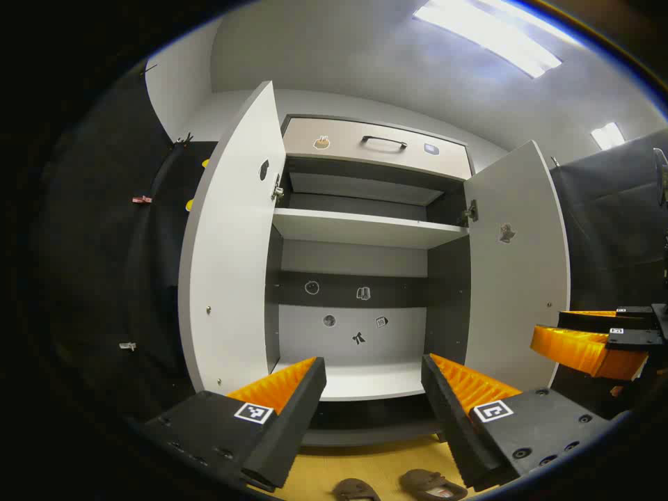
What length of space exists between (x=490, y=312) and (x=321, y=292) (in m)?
0.486

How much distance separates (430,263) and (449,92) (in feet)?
6.739

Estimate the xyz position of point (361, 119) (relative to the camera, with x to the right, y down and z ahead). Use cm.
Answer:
(5.8, -41.1, 51.3)

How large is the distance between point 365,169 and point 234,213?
367 millimetres

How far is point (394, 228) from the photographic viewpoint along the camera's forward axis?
50.2 cm

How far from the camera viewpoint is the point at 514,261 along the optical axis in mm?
306

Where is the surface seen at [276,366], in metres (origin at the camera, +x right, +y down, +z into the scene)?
(-0.186, 0.383, 0.565)

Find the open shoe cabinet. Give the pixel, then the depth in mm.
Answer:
(366, 379), 502 mm

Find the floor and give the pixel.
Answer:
(373,466)

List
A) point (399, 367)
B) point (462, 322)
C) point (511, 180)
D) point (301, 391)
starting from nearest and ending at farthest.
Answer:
point (301, 391), point (511, 180), point (462, 322), point (399, 367)

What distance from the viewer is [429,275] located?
682 mm

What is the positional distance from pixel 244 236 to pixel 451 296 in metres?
0.525

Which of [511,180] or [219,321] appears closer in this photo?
[219,321]

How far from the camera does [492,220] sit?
0.376 meters

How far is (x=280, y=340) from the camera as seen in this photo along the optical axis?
0.659 meters

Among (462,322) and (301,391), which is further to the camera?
(462,322)

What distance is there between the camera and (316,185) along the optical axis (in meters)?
0.655

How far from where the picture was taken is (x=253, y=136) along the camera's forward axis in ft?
0.862

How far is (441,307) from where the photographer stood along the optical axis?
1.902ft
